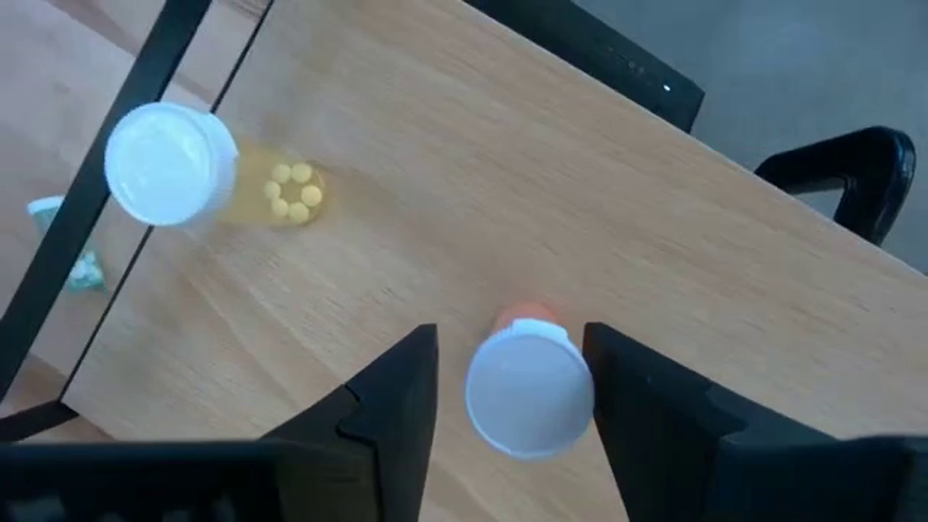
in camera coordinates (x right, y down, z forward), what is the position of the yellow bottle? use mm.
[-60, -19, 98]
